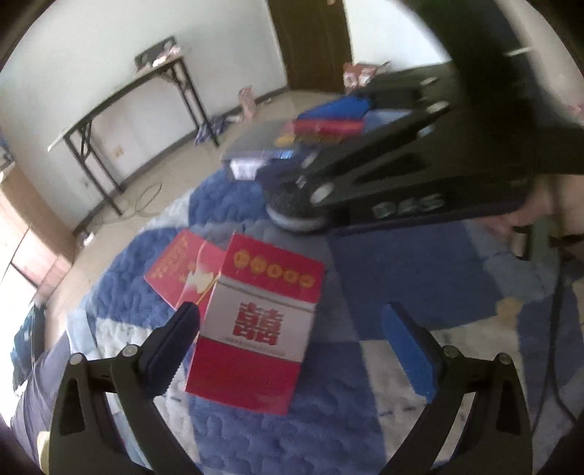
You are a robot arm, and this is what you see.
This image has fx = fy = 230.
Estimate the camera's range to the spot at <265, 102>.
The depth is 72.6 in.

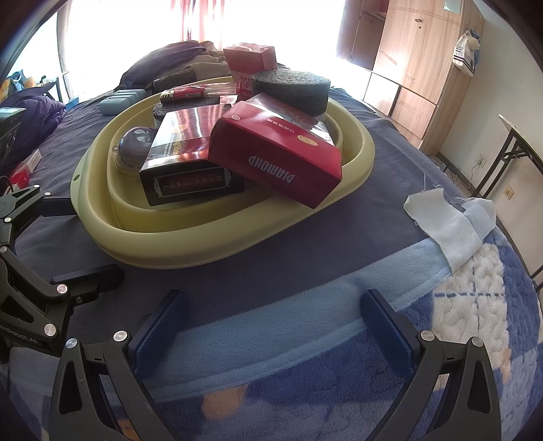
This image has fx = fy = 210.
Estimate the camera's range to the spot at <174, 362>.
The depth is 3.7 in.

